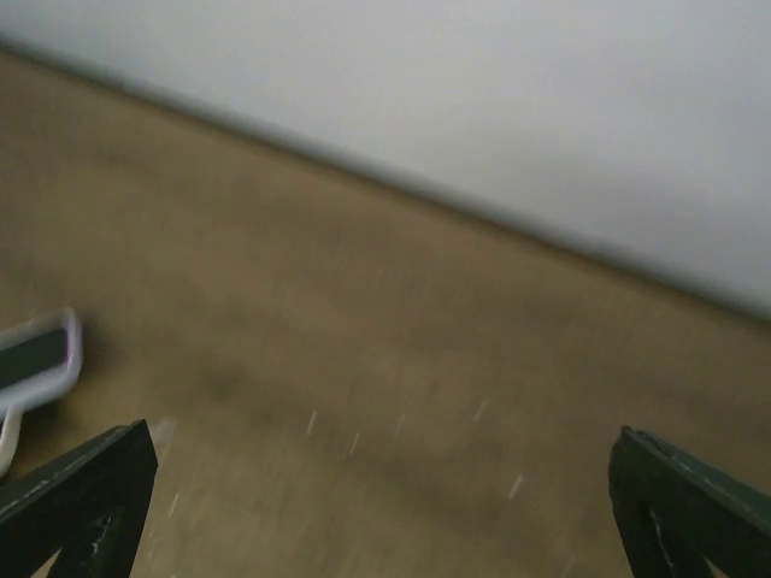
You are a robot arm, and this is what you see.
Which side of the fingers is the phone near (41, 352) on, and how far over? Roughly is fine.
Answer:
Around 25 cm left.
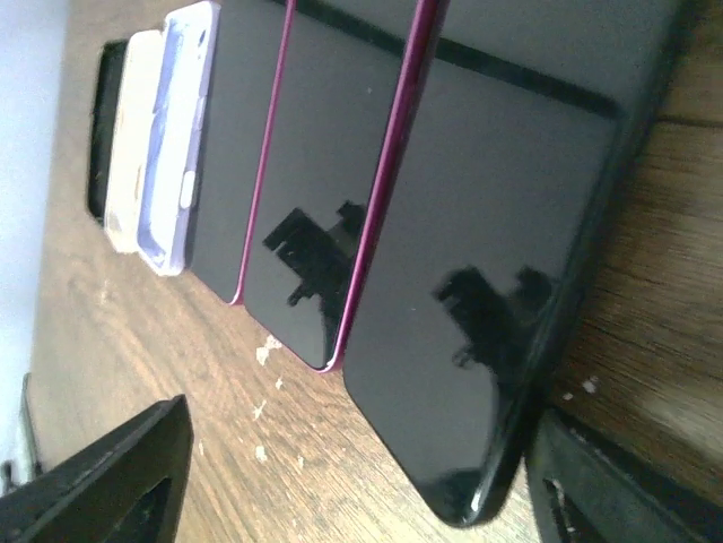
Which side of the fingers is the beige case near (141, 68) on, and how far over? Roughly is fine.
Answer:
Around 16 cm left.
